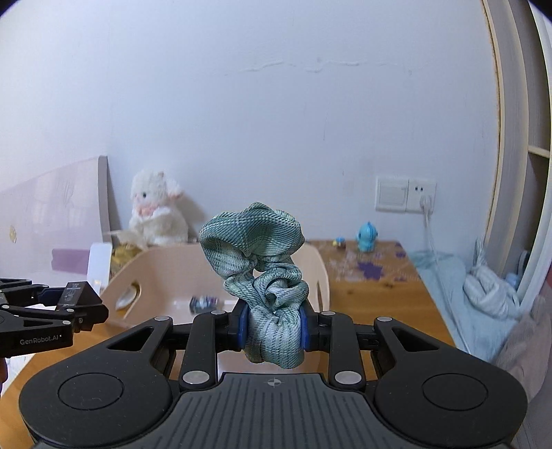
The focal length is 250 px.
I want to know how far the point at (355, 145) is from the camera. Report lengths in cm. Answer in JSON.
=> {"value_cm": 56.9}
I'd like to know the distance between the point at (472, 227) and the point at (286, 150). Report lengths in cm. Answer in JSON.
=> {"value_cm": 58.6}
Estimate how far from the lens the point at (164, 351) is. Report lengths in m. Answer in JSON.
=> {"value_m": 0.075}
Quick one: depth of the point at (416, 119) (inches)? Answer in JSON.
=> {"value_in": 20.1}
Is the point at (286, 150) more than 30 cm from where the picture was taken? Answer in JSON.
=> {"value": true}
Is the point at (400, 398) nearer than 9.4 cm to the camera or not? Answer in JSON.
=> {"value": true}
